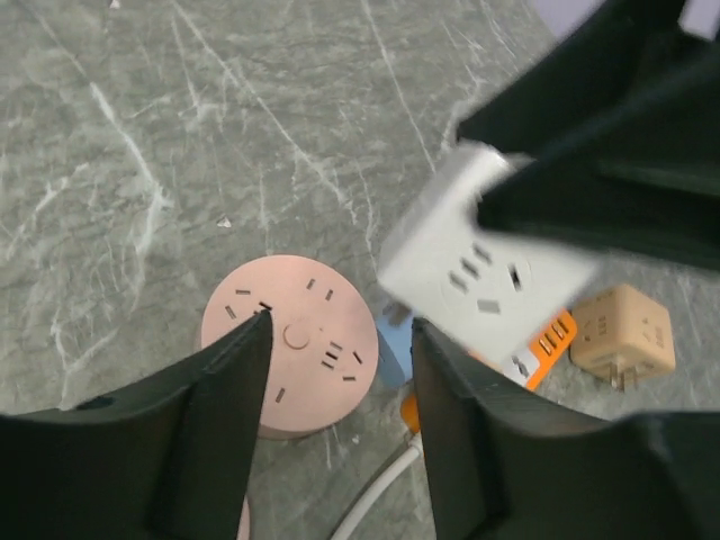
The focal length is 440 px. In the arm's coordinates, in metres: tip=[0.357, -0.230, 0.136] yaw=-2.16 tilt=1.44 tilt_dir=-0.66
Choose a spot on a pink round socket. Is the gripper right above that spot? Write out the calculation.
Pink round socket: at (323, 365)
Where the gripper would land: (256, 406)
Gap right in the image ≈ 0.028 m
Gap up in the image ≈ 0.019 m
Image right, in the arm's axes = (cos(yaw), sin(yaw)) = (cos(-2.16), sin(-2.16)) = (-0.556, -0.831)
Image up, in the arm's axes = (-sin(yaw), cos(yaw)) = (0.831, -0.556)
Move = gap right × image right + gap up × image up = 0.028 × (-0.556, -0.831) + 0.019 × (0.831, -0.556) = (0.000, -0.034) m
Target = tip + move = (0.357, -0.230) + (0.000, -0.034) = (0.357, -0.264) m
Length of the move = √(0.000² + (-0.034)²) = 0.034 m
Lined up (within 0.02 m)? 0.034 ≥ 0.02, so no
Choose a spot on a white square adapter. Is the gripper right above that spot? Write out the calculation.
White square adapter: at (488, 287)
Where the gripper would land: (256, 406)
Gap right in the image ≈ 0.042 m
Gap up in the image ≈ 0.011 m
Image right, in the arm's axes = (cos(yaw), sin(yaw)) = (cos(-2.16), sin(-2.16)) = (-0.556, -0.831)
Image up, in the arm's axes = (-sin(yaw), cos(yaw)) = (0.831, -0.556)
Move = gap right × image right + gap up × image up = 0.042 × (-0.556, -0.831) + 0.011 × (0.831, -0.556) = (-0.014, -0.041) m
Target = tip + move = (0.357, -0.230) + (-0.014, -0.041) = (0.343, -0.271) m
Length of the move = √((-0.014)² + (-0.041)²) = 0.043 m
Lined up (within 0.02 m)? 0.043 ≥ 0.02, so no
